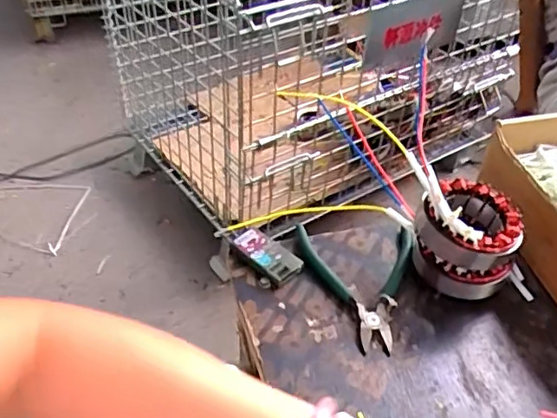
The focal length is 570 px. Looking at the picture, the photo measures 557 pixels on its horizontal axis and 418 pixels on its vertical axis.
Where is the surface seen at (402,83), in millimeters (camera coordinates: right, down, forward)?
(255, -258, 1186)

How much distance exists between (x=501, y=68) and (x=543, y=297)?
93.4 centimetres

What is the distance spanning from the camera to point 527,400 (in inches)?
17.90

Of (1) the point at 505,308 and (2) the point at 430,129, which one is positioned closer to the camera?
(1) the point at 505,308

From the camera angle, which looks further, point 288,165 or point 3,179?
point 3,179

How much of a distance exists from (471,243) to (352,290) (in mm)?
114

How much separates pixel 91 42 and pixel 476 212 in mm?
1923

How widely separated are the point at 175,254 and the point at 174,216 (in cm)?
9.8

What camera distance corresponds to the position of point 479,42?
1260 millimetres

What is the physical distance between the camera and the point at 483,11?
3.964 feet

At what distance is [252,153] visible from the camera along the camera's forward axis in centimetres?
103.7

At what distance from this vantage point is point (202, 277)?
1290mm

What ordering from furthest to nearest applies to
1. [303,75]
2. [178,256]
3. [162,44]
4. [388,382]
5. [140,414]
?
[162,44]
[178,256]
[303,75]
[388,382]
[140,414]

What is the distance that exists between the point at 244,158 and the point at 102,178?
2.015 ft

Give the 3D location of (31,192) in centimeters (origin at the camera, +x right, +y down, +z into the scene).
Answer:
(-65.4, -4.5, 151.3)

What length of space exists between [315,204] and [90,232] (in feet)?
1.852

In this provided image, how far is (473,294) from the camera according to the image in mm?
516

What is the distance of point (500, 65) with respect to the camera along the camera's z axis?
1318 millimetres

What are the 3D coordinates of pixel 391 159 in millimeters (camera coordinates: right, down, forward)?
(259, -114, 1321)

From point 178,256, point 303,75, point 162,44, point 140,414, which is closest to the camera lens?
point 140,414

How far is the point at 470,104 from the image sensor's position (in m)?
1.381

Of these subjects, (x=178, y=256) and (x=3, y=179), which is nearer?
(x=178, y=256)

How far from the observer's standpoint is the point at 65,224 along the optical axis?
4.704 ft
